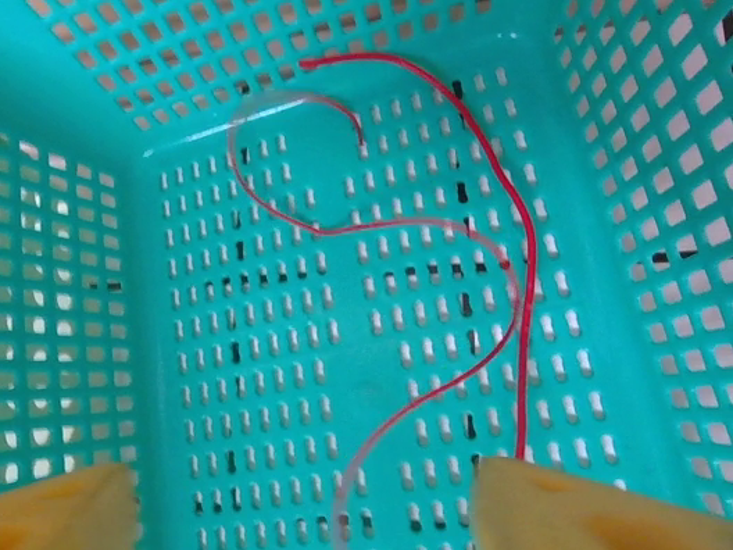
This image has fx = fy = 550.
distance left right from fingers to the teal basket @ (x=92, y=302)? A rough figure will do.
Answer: left by 9 centimeters
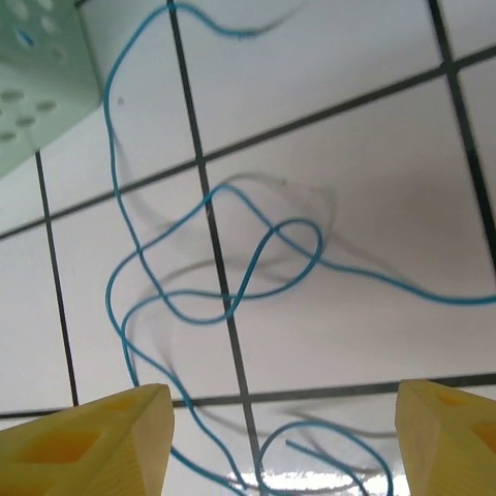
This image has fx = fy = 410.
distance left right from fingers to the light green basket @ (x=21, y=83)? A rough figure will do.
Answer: left by 10 centimeters
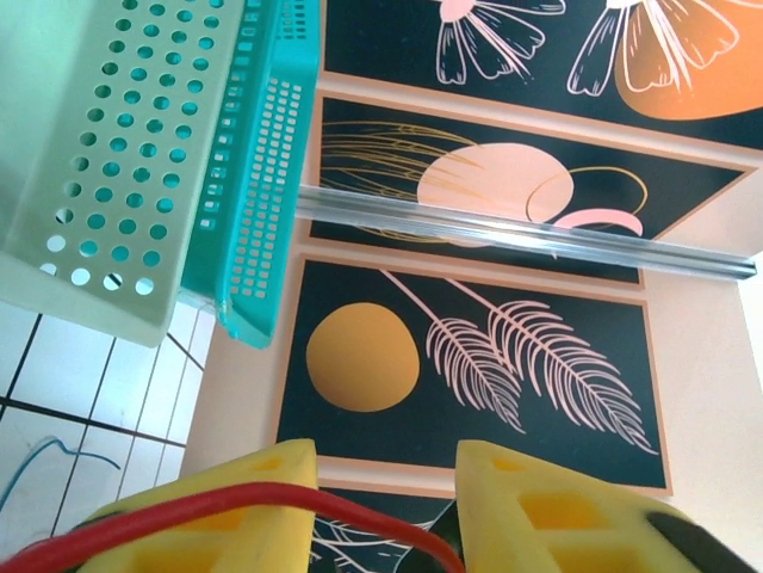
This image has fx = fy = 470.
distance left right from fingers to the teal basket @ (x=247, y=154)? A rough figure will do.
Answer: left by 8 centimeters
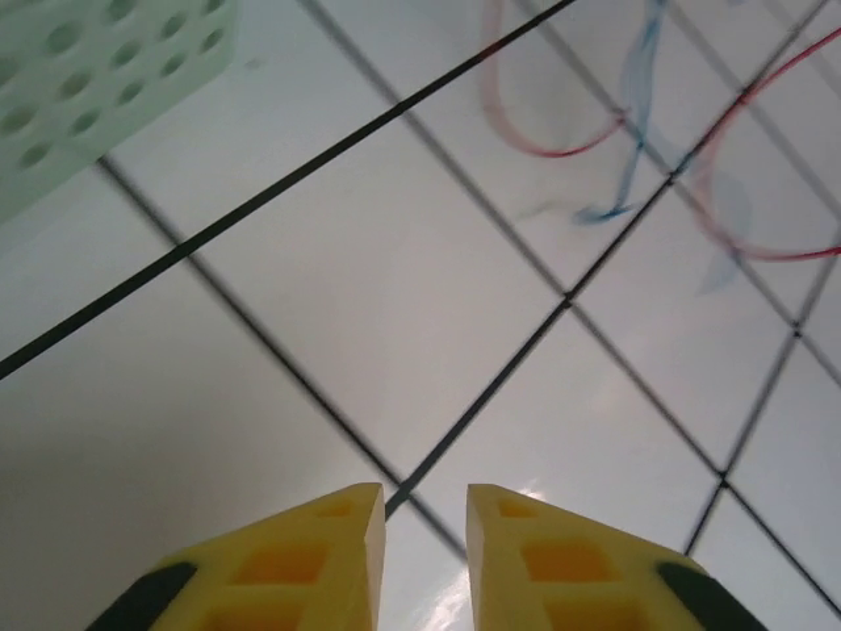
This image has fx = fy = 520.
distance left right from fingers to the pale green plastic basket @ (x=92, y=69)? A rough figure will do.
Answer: left by 8 centimeters
